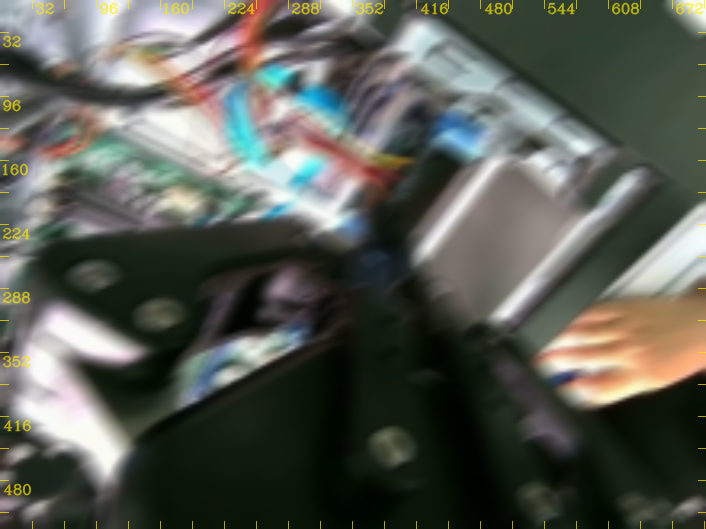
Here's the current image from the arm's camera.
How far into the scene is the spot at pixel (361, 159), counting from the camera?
6.0 inches
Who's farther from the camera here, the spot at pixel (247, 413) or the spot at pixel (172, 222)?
the spot at pixel (172, 222)
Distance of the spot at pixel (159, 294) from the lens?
2.9 inches
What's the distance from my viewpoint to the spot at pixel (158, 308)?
2.8 inches
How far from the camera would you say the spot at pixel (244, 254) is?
3.7 inches
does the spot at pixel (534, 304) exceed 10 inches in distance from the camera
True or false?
false
